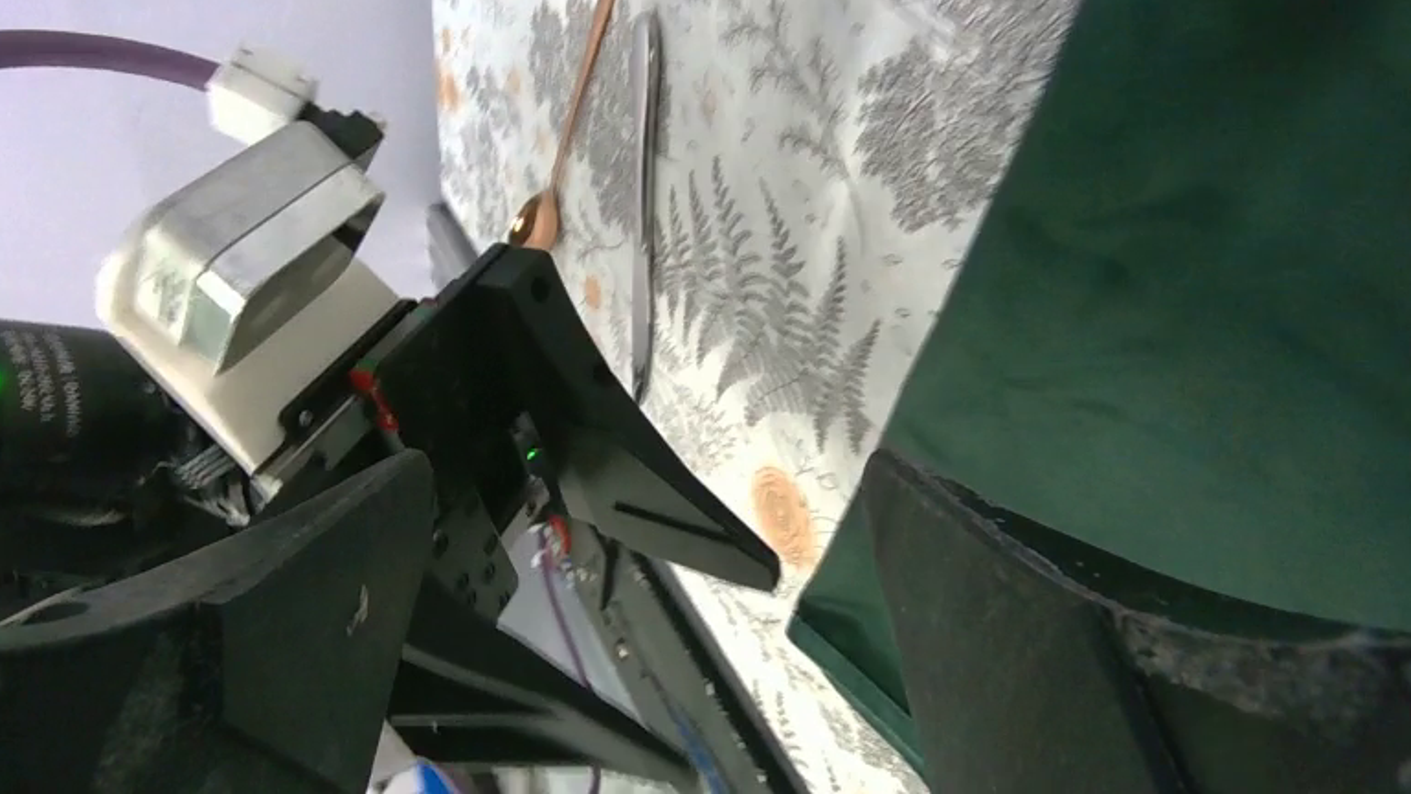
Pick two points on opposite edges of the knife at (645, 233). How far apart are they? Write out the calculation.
Real size ≈ 17.4 cm
Edge pixels: (645, 13), (645, 390)
Size in pixels = 390 - 13 = 377 px
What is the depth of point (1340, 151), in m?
0.129
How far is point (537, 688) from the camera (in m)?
0.187
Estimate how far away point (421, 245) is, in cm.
76.6
